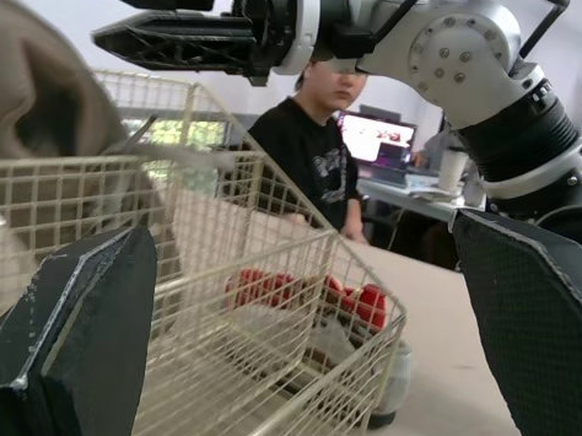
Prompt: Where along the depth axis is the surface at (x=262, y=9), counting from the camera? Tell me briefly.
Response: The camera is separated from the surface at (x=262, y=9) by 246 millimetres.

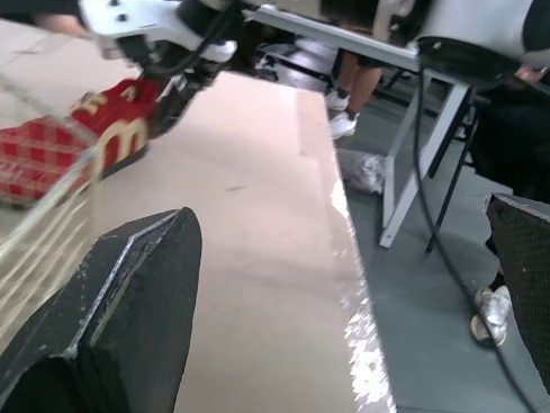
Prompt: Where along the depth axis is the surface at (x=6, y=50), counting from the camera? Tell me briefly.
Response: The camera is separated from the surface at (x=6, y=50) by 515 millimetres.

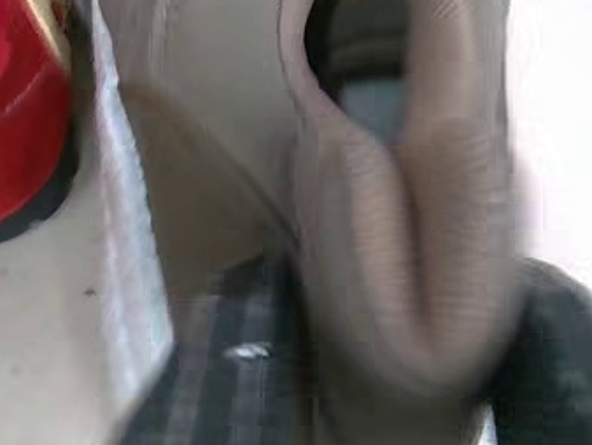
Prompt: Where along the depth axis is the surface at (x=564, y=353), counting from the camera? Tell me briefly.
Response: The camera is separated from the surface at (x=564, y=353) by 67 millimetres.

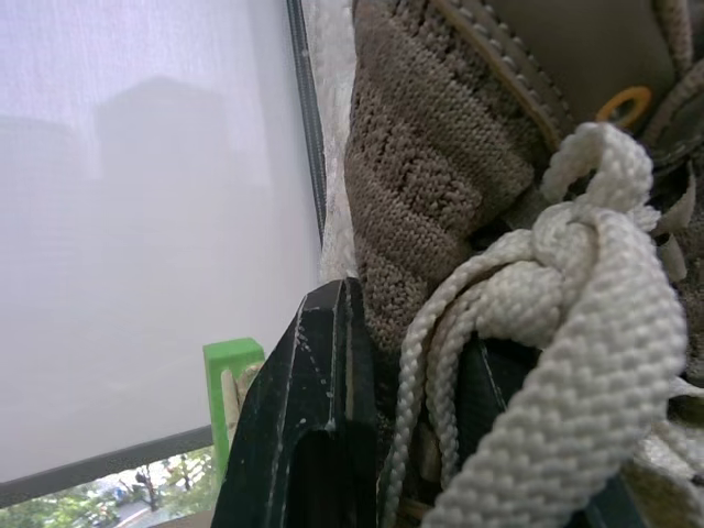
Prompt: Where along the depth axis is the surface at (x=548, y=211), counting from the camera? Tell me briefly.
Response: The camera is separated from the surface at (x=548, y=211) by 67 millimetres.

